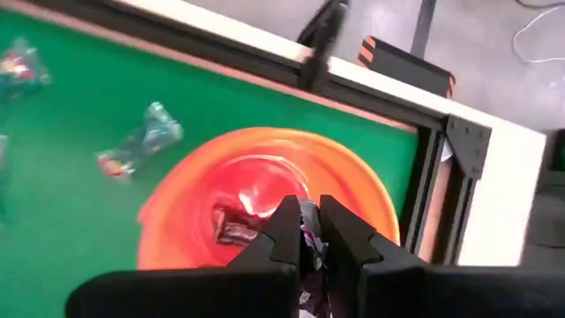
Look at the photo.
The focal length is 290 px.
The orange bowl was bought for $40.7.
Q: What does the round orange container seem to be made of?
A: Plastic
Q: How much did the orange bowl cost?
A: $40.7
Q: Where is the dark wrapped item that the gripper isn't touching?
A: It is lying inside the orange container.
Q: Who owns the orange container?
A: I can't tell from the photo who owns it.
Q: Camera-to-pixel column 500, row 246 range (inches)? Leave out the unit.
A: 13.2
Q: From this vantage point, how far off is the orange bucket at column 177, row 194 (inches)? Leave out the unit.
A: 5.9
